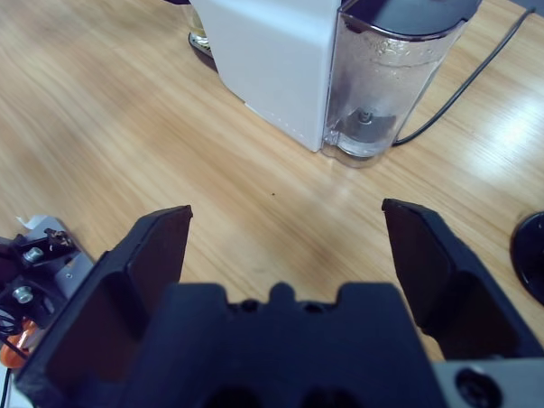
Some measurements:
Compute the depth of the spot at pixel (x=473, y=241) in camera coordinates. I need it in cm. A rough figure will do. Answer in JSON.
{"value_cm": 28}

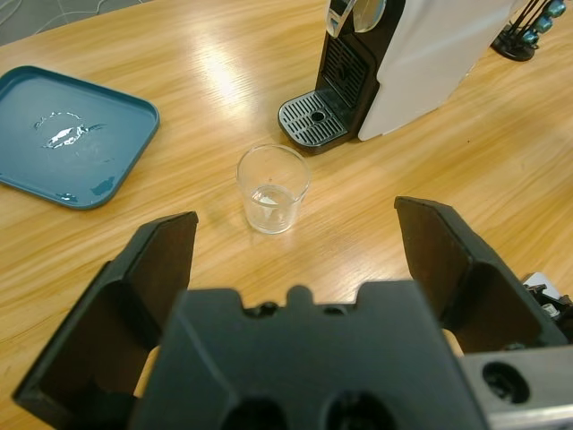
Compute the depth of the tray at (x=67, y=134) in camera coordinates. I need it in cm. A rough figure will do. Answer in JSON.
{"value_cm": 34}

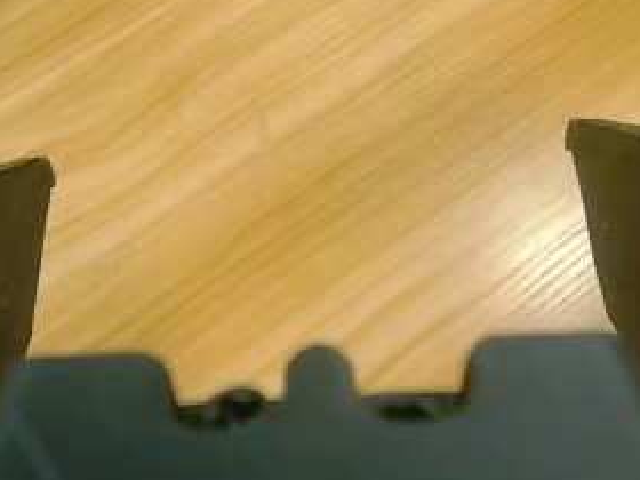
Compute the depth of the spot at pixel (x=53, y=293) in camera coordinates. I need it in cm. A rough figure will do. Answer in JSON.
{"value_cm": 31}

